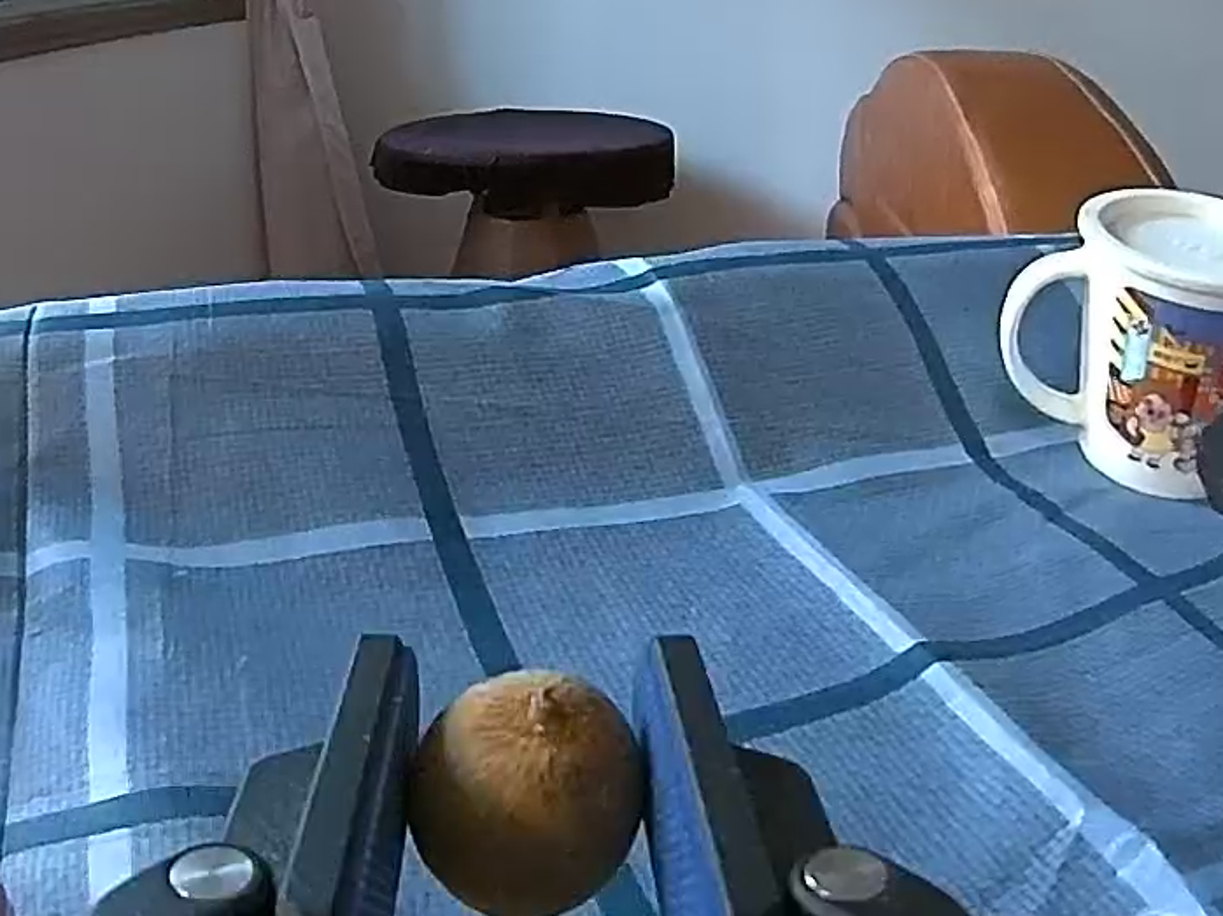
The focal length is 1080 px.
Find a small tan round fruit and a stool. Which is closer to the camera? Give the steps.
Small tan round fruit: pixel (526, 783), depth ≈ 10.1 cm
Stool: pixel (537, 174), depth ≈ 204.2 cm
Depths: 10.1 < 204.2
Closer: small tan round fruit
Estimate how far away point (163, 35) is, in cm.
200.8
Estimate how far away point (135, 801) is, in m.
0.222
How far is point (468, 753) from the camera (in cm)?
10.4
